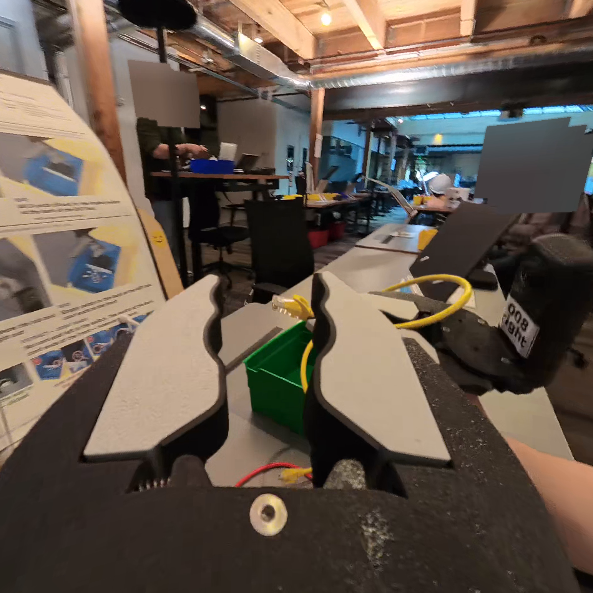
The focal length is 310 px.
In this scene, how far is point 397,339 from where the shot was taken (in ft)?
0.309

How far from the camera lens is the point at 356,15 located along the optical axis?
13.692 ft

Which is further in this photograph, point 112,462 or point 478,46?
point 478,46

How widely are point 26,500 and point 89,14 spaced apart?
11.213ft

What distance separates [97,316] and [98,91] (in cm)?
296.0

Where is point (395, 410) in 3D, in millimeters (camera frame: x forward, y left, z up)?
(73, -22, -26)

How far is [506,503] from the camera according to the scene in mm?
58

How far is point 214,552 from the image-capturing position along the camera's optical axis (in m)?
0.044

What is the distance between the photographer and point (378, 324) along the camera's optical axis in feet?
0.328

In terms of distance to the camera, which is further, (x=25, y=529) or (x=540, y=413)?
(x=540, y=413)

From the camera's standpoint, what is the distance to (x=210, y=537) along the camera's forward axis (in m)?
0.045

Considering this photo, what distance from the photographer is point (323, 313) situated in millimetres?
103

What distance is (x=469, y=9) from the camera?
398.9 cm

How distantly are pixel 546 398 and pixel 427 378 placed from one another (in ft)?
2.461

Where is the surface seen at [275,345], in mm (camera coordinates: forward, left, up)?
(585, 42, -94)

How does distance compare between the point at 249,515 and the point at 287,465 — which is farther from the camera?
the point at 287,465

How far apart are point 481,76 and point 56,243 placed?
22.323 ft
